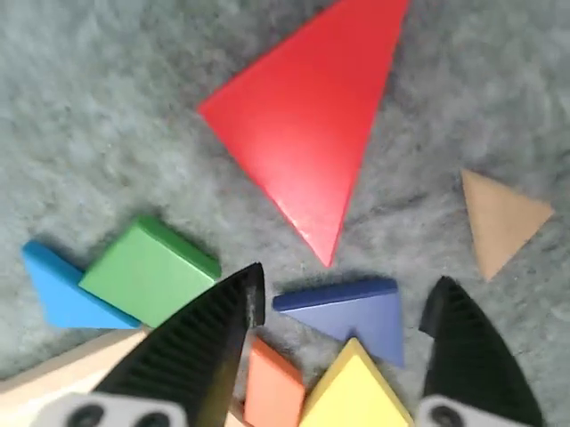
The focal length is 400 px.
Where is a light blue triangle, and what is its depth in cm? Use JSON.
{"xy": [54, 288], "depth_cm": 14.2}
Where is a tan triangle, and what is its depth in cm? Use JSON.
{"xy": [502, 219], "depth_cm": 13.4}
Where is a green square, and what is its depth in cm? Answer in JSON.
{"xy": [146, 271], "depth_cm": 14.0}
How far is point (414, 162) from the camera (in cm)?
13.1
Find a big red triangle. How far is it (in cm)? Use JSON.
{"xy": [308, 134], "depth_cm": 11.7}
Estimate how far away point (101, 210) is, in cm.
13.6
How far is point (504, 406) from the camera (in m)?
0.08
